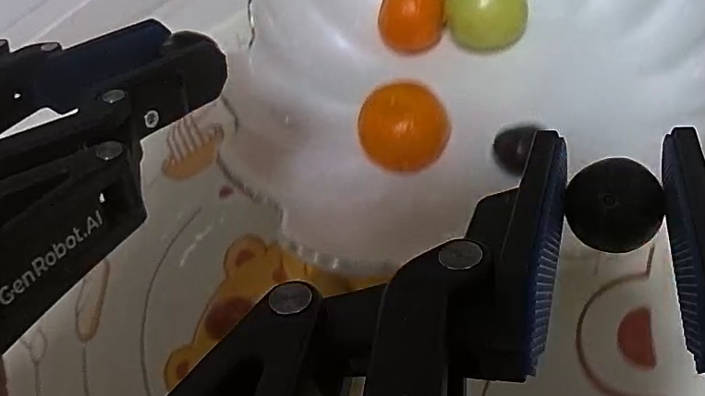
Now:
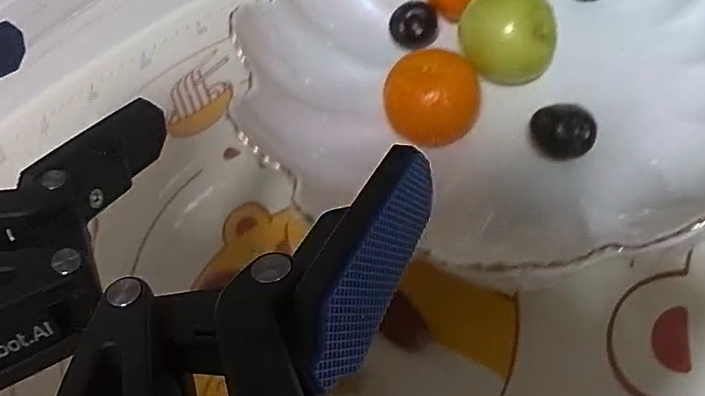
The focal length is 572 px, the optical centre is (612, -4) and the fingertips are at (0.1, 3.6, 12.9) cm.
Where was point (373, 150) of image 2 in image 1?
[354, 181]
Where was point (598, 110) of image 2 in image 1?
[559, 126]
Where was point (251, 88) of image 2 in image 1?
[238, 129]
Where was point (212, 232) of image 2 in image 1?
[215, 265]
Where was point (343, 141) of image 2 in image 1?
[324, 173]
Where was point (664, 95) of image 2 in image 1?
[622, 106]
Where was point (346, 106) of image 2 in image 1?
[324, 141]
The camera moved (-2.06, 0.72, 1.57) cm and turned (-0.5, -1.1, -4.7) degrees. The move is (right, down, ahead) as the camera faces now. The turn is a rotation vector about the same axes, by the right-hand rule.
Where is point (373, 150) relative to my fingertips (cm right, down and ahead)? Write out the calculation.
Match in image 1: (354, 181)
Lens distortion: too large to triangulate
Depth by eye ~ 24.2 cm
Right of the camera ~ -11.1 cm
Down from the camera ~ 7.2 cm
From the fingertips = (right, down, depth) - fingertips = (-11.1, 7.2, 24.2) - (0.1, 3.6, 12.9) = (-11.2, 3.6, 11.3) cm
Between the fingers? no
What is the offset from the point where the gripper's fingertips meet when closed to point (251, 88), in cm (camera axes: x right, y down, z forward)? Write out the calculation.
Match in image 1: (238, 129)
Lens distortion: too large to triangulate
Depth by eye ~ 20.5 cm
Right of the camera ~ -15.3 cm
Down from the camera ~ 3.9 cm
From the fingertips = (right, down, depth) - fingertips = (-15.3, 3.9, 20.5) - (0.1, 3.6, 12.9) = (-15.4, 0.3, 7.6) cm
Between the fingers? no
